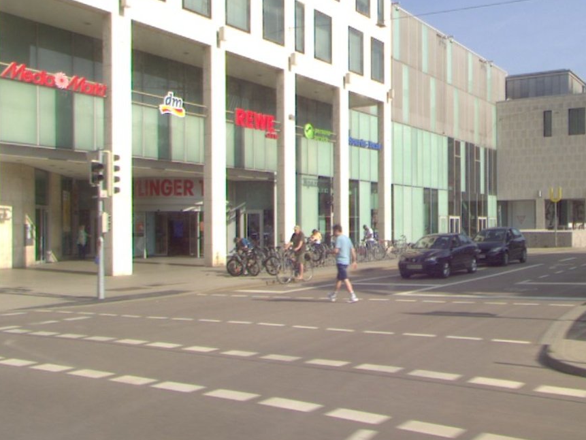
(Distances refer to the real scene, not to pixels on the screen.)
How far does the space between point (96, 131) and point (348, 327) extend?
66.6 ft

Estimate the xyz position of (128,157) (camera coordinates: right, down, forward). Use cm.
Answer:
(-598, -222, 2563)

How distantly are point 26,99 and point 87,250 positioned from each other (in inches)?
412

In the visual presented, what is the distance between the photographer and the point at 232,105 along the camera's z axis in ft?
115

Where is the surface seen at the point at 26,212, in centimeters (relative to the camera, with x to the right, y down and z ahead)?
(-1109, -29, 2964)

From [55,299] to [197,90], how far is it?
1720 cm

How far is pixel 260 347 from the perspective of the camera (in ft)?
30.3

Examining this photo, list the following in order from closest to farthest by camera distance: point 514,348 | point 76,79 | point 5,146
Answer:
point 514,348 → point 76,79 → point 5,146

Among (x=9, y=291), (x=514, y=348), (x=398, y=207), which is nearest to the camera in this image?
(x=514, y=348)

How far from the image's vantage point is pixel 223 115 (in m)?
29.7

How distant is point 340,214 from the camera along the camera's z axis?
3737cm

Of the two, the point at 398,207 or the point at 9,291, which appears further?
the point at 398,207

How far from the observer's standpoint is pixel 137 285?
21.9 m

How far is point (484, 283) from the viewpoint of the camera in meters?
19.7

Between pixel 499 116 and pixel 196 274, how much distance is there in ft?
163

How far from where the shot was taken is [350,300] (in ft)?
48.4

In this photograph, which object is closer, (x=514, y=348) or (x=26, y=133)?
(x=514, y=348)

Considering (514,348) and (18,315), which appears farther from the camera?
(18,315)

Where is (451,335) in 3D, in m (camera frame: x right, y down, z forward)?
(2.38, 1.66, 9.79)

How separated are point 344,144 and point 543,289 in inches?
867

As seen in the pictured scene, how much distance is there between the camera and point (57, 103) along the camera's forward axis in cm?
2715

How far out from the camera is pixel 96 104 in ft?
93.6

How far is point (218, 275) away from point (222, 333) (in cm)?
1481
